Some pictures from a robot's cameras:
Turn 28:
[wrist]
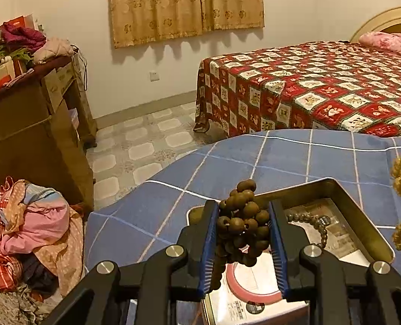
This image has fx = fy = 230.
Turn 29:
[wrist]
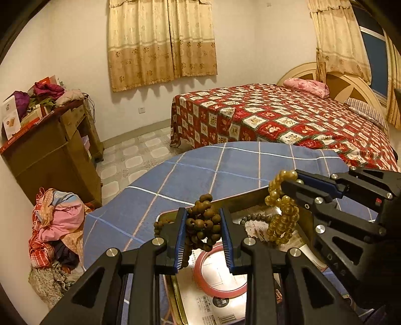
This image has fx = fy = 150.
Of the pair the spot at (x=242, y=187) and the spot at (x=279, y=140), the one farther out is the spot at (x=279, y=140).
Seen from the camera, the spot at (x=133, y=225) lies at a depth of 221 mm.
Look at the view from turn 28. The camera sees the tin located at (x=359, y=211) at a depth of 224 mm.
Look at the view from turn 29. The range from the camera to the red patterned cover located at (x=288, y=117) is 562 mm.
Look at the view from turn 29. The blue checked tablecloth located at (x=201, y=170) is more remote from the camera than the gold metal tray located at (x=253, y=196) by 101 mm.
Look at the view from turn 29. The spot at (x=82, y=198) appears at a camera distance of 865 mm.
